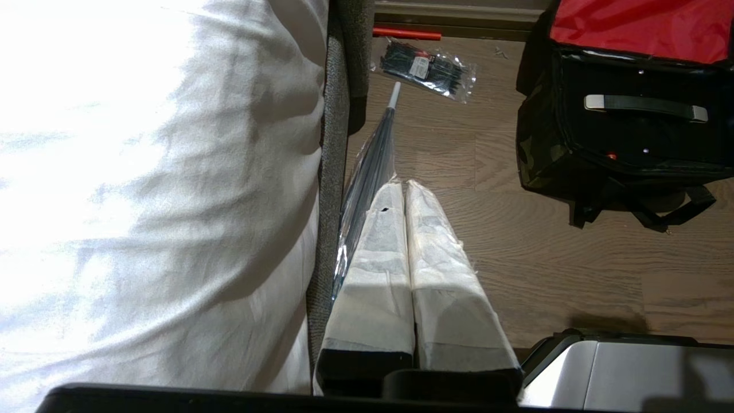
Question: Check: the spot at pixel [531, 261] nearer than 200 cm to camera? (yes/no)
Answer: yes

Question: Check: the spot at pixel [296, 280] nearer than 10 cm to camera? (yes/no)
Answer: no

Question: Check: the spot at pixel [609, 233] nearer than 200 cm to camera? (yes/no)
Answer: yes

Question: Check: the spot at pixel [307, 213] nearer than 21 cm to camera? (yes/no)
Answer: no

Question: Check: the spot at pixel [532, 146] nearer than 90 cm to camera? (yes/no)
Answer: yes

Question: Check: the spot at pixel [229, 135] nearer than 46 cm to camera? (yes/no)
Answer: yes

